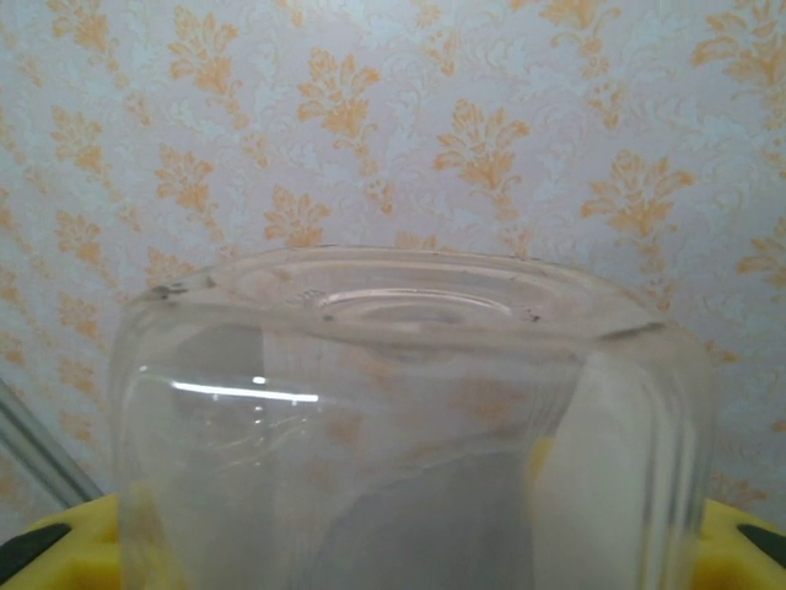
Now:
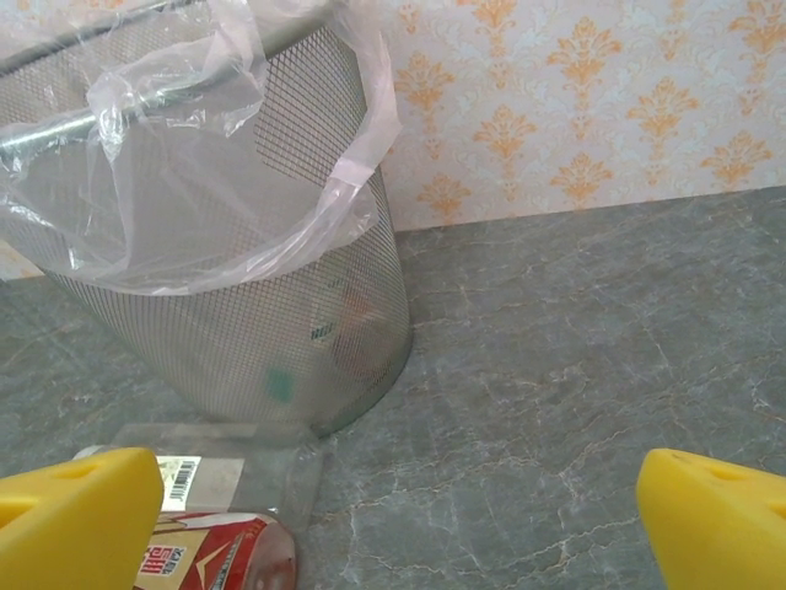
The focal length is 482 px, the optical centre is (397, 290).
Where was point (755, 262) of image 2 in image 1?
out of view
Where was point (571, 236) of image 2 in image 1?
out of view
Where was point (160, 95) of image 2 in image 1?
out of view
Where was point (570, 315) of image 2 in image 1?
out of view
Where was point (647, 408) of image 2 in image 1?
out of view
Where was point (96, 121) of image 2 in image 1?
out of view
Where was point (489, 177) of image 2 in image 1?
out of view
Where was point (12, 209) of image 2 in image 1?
out of view
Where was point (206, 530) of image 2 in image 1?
out of view
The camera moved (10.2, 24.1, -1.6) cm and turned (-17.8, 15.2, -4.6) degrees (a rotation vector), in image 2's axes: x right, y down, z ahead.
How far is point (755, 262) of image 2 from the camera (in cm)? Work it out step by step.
In image 1: out of view, so can't triangulate
Depth by eye ≈ 40.8 cm
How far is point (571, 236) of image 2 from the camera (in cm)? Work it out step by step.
In image 1: out of view, so can't triangulate
Depth by eye ≈ 48.5 cm
